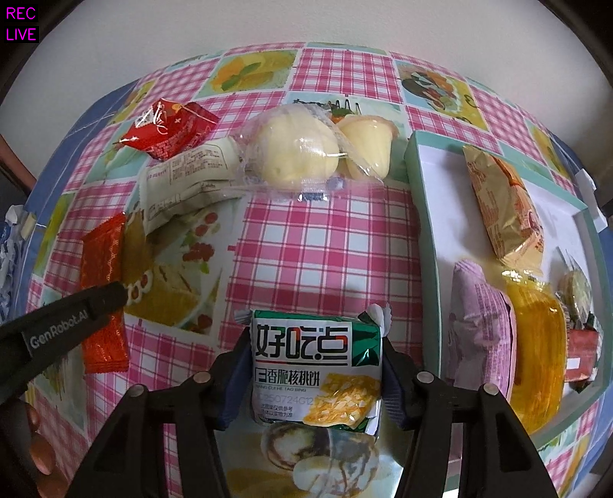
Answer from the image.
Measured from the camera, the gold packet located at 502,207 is twelve centimetres away.
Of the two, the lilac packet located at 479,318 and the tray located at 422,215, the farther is the tray.
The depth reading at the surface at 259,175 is thirteen centimetres.
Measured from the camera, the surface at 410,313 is thirteen centimetres away.
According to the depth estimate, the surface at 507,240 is eleven centimetres from the camera.
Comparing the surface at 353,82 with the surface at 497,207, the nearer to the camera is the surface at 497,207.
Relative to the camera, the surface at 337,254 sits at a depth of fourteen centimetres.
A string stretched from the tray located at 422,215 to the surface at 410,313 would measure six centimetres.
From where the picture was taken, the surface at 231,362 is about eight centimetres away.
